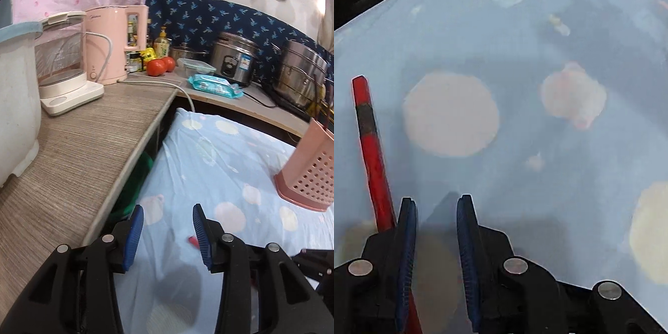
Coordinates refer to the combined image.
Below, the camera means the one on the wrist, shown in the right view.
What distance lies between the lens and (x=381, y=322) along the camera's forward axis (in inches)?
2.56

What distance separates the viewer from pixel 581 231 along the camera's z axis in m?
0.124

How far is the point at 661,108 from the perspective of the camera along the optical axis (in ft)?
0.514

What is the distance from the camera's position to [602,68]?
0.165 metres

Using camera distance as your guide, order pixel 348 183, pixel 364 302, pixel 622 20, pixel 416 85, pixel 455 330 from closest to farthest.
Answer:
pixel 364 302 < pixel 455 330 < pixel 348 183 < pixel 416 85 < pixel 622 20

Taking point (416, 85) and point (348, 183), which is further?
point (416, 85)

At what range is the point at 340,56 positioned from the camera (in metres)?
0.160

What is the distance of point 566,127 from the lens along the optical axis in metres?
0.145

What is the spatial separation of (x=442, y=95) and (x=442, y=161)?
0.119 ft

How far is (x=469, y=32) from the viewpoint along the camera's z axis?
17.1 centimetres

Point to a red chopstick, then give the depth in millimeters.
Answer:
(374, 156), 128 millimeters

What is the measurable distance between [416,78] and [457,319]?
0.385 ft

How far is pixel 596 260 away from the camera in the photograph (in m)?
0.119

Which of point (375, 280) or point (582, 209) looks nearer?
point (375, 280)

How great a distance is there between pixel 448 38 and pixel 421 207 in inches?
4.01

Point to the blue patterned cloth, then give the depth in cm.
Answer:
(533,36), 17.2 cm

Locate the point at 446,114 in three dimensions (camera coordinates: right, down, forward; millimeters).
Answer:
(-26, -25, 144)

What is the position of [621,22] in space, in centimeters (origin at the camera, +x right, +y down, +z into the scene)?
(8.9, -9.5, 18.8)
